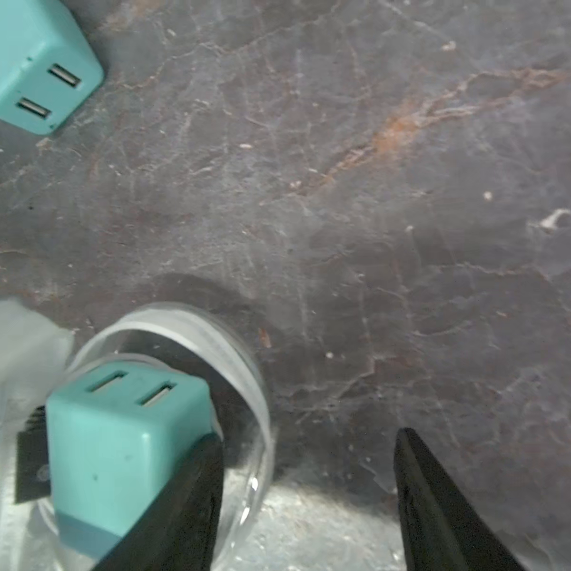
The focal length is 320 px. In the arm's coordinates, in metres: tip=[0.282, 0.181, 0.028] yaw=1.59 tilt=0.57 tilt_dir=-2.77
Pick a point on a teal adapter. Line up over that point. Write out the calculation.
Teal adapter: at (129, 417)
Spot straight below the gripper: (317, 433)
Gap right in the picture ≈ -0.042 m
Gap up in the picture ≈ 0.016 m
Picture right, in the arm's axes = (cos(yaw), sin(yaw)) = (cos(1.59), sin(1.59)) = (-0.019, 1.000)
Picture up, in the arm's axes = (-sin(yaw), cos(yaw)) = (-1.000, -0.019)
Move = gap right × picture right + gap up × picture up = -0.042 × (-0.019, 1.000) + 0.016 × (-1.000, -0.019) = (-0.015, -0.042) m
New position = tip + move = (0.282, 0.181) + (-0.015, -0.042) = (0.267, 0.139) m
Length of the move = √((-0.015)² + (-0.042)²) = 0.045 m
Lined up before the move (within 0.02 m)? 0.045 ≥ 0.02, so no
